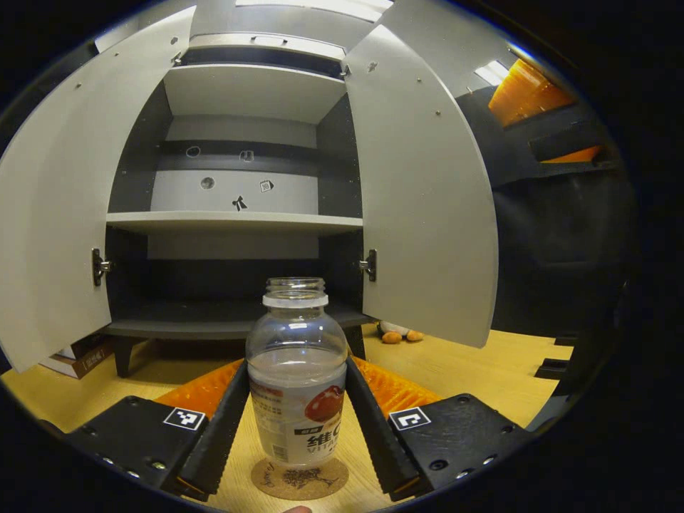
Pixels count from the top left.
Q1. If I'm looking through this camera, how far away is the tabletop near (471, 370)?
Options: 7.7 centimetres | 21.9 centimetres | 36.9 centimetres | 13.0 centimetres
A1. 36.9 centimetres

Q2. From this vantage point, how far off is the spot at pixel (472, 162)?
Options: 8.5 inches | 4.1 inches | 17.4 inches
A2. 8.5 inches

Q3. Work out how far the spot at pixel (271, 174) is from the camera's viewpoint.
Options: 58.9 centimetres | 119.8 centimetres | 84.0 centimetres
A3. 58.9 centimetres

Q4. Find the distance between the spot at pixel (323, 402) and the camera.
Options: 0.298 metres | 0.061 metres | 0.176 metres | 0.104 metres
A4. 0.104 metres

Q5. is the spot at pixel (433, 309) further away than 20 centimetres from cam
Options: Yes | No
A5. Yes

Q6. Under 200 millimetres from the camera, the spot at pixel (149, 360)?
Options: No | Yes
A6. No

